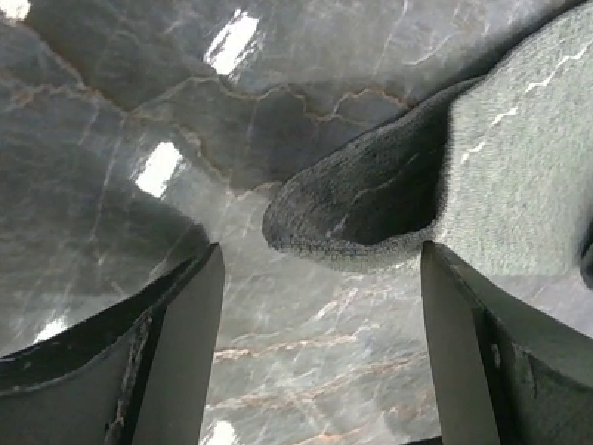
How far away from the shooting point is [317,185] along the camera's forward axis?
0.16m

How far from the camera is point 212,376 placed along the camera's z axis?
0.19 m

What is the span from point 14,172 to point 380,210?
11.3 cm

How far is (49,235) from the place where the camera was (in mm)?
122

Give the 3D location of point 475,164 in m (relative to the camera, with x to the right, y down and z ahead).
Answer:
(0.065, -0.021, 0.208)

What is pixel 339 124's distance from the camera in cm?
15.7

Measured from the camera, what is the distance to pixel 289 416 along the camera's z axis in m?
0.24

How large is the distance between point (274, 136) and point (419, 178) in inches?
2.68

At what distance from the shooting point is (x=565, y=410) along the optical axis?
0.06 metres

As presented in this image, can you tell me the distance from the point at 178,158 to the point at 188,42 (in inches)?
1.07

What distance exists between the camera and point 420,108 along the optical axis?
0.566ft

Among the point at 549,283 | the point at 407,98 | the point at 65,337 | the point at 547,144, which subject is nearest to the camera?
the point at 65,337

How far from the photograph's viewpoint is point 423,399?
13.23 inches

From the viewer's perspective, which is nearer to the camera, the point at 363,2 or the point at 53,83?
the point at 53,83

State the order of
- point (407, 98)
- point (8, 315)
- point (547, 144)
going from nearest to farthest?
point (8, 315) → point (407, 98) → point (547, 144)

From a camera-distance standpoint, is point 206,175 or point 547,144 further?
point 547,144

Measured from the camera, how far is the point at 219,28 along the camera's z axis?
4.63 inches

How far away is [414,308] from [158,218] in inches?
5.87

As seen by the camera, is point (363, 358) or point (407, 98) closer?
point (407, 98)

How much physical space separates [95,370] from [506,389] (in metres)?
0.06

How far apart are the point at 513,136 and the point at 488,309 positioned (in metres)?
0.14

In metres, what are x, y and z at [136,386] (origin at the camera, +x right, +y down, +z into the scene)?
(-0.023, 0.024, 0.087)

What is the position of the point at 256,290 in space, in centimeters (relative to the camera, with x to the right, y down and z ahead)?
(-1.2, 2.0, 17.6)
